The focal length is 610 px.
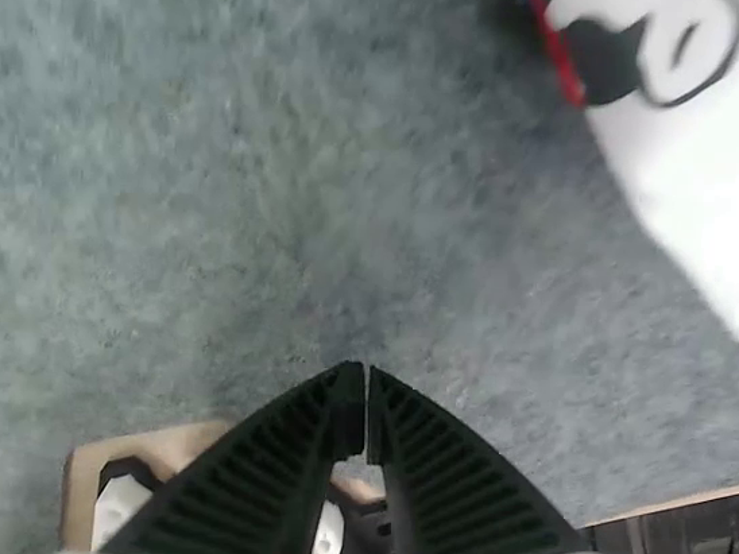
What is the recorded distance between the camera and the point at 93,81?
20.6 cm

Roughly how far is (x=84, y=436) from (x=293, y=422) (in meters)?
0.180

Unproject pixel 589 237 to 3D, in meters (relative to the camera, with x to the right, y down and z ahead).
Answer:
(0.079, -0.014, 0.213)

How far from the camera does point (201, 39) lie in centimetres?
20.0

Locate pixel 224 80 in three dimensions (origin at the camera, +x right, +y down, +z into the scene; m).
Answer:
(-0.047, -0.065, 0.204)

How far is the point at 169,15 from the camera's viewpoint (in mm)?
198

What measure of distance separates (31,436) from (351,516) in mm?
135

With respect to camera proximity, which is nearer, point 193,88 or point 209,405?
point 193,88

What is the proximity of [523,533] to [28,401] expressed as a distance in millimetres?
230

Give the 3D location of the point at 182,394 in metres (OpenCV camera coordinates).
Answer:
(-0.074, 0.047, 0.246)

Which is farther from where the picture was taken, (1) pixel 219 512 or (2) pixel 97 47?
(2) pixel 97 47

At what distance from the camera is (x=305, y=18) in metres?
0.196

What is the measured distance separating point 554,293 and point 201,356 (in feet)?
0.449

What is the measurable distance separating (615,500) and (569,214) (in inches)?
5.02

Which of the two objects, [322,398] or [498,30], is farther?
[498,30]

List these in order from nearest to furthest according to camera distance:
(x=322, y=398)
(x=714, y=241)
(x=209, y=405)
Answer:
(x=322, y=398) → (x=714, y=241) → (x=209, y=405)

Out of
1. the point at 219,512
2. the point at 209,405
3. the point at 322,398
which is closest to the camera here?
the point at 219,512

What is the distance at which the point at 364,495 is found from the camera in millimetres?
257

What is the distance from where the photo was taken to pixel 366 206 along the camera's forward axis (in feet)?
0.705

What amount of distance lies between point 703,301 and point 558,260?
0.056 meters

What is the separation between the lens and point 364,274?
22.3 centimetres

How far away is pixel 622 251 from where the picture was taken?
214 millimetres

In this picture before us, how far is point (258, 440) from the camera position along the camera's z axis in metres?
0.106
